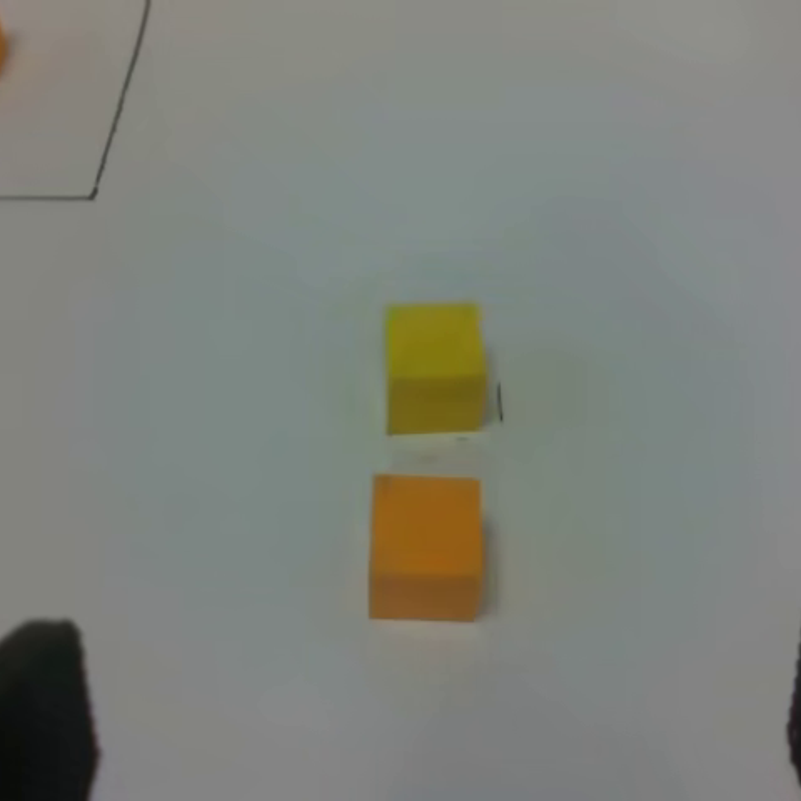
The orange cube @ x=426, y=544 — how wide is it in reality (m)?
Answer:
0.040 m
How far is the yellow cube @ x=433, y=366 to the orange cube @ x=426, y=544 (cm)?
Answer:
8.1 cm
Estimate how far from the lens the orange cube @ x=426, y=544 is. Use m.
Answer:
0.356 m
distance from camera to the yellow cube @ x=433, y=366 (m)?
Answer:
0.403 m
